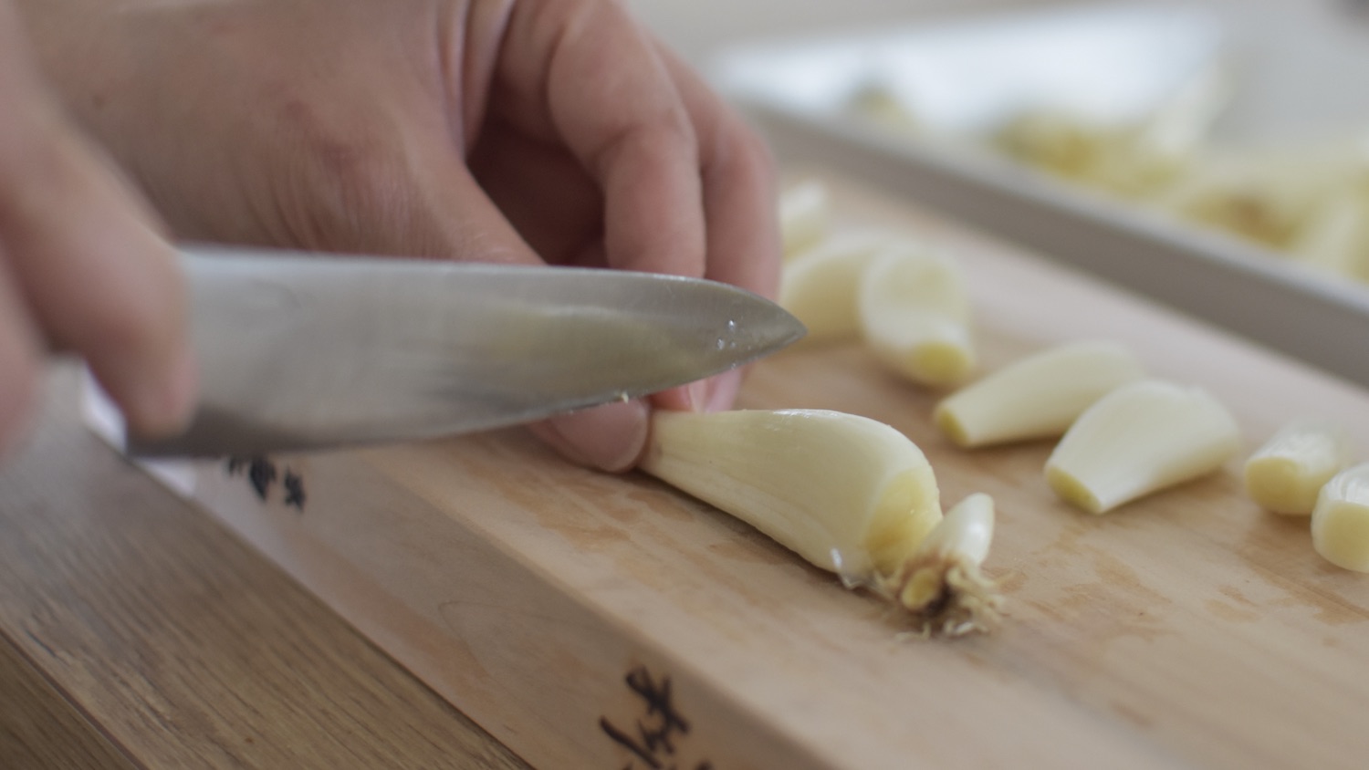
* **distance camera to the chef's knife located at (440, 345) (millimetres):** 363
